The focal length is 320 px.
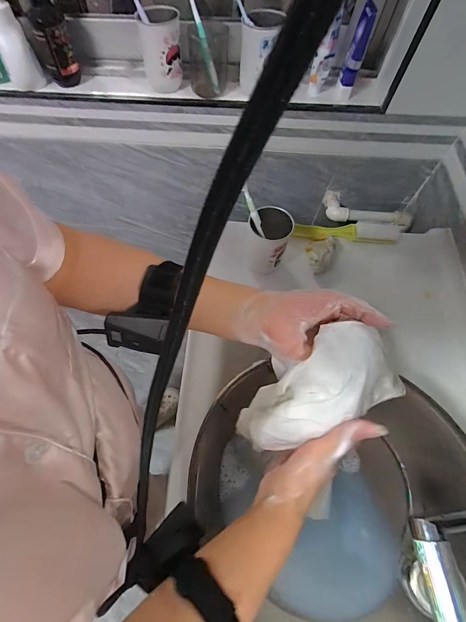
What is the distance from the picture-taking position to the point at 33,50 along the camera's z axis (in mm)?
566

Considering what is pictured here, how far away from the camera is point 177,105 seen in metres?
0.616

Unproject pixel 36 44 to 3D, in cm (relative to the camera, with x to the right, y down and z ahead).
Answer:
(-38.5, -52.1, 55.5)

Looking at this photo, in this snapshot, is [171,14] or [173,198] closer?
[171,14]

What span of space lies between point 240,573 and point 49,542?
149 millimetres

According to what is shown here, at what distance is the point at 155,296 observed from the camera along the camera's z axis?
30.2cm

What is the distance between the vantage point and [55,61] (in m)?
0.573

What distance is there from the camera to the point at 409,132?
26.32 inches

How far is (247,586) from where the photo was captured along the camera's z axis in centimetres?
26.7

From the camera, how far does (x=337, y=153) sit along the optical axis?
2.351 ft

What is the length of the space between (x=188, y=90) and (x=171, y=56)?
0.216ft

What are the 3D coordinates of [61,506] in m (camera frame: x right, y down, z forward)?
(-0.127, 0.143, 0.237)

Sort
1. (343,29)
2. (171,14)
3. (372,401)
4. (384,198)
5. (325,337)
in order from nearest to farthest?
1. (325,337)
2. (372,401)
3. (171,14)
4. (343,29)
5. (384,198)

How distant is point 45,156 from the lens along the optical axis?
0.732 metres

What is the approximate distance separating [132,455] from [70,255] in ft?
0.861

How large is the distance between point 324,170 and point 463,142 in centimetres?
27.0

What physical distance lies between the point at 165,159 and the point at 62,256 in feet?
1.801

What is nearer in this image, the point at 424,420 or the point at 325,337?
the point at 325,337

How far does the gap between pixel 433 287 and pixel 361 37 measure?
0.468 meters

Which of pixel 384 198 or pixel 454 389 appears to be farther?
pixel 384 198

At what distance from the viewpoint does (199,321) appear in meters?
0.323

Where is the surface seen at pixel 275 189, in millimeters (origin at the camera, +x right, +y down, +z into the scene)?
(110, -323, 820)

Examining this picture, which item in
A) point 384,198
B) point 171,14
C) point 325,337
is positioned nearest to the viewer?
point 325,337
